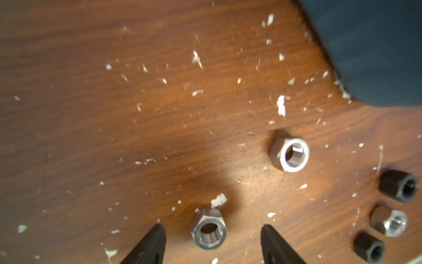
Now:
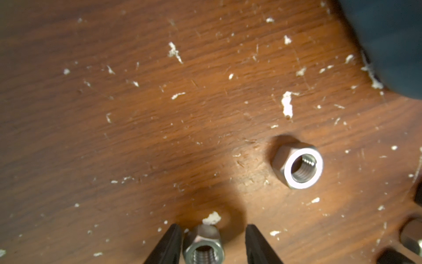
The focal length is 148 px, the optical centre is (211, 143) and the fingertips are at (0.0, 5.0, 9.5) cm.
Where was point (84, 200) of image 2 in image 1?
[109, 179]
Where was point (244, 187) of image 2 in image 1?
[247, 172]
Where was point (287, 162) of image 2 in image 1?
[282, 149]
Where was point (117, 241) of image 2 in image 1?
[135, 219]
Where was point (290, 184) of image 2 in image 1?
[284, 168]
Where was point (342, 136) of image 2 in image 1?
[322, 133]
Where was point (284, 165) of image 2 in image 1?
[280, 152]
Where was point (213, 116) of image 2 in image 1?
[224, 111]
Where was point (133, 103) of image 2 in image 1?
[160, 96]
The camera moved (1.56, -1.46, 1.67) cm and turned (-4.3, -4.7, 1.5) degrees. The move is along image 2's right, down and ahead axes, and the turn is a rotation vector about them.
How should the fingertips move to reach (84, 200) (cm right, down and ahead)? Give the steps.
Match in image 1: (109, 179)
Lens distortion: small
Without the rotation = (109, 179) rotated by (4.3, 4.7, -1.5) degrees = (128, 168)
Shift in x = 128 - 84 = 44 px
Pixels from centre = 128 - 211 = -83 px
Depth = (focal length × move right - pixels from centre × move ahead) / shift = (148 × 1.56 - (-83) × 1.67) / 44 = (230.88 - (-138.61)) / 44 = 369.49 / 44 = 8.4 cm
Right of the camera ≈ -7.2 cm
Down from the camera ≈ 3.0 cm
Offset = (right, down, depth) - fingertips = (-7.2, 3.0, 8.4) - (0.0, 5.0, 9.5) = (-7.2, -2.0, -1.1) cm
Is that point where the fingertips would close? no
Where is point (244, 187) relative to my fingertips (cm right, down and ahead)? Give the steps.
Match in image 1: (247, 172)
Lens distortion: small
Without the rotation = (247, 172) rotated by (4.3, 4.7, -1.5) degrees = (260, 160)
Shift in y = 160 - 187 = -27 px
Pixels from centre = 160 - 143 = 17 px
Depth = (focal length × move down - pixels from centre × move ahead) / shift = (148 × (-1.46) - 17 × 1.67) / (-27) = (-216.08 - 28.39) / (-27) = -244.47 / (-27) = 9.1 cm
Right of the camera ≈ 2.0 cm
Down from the camera ≈ 2.5 cm
Offset = (right, down, depth) - fingertips = (2.0, 2.5, 9.1) - (0.0, 5.0, 9.5) = (2.0, -2.5, -0.4) cm
Is that point where the fingertips would close? no
